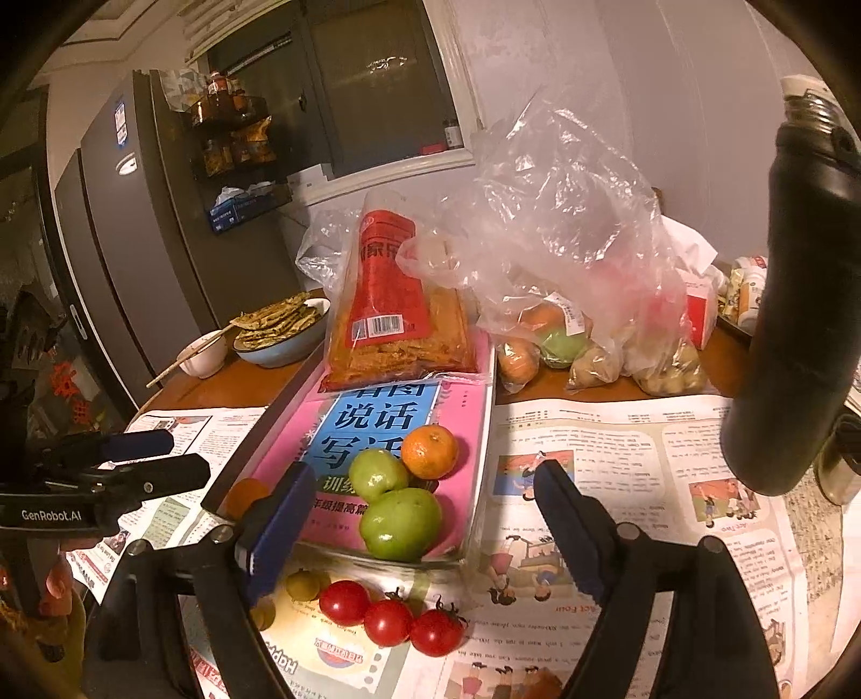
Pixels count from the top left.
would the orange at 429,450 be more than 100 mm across No.
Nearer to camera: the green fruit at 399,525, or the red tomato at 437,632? The red tomato.
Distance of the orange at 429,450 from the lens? About 22.8 cm.
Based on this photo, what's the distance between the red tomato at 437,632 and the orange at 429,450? About 12.4 cm.
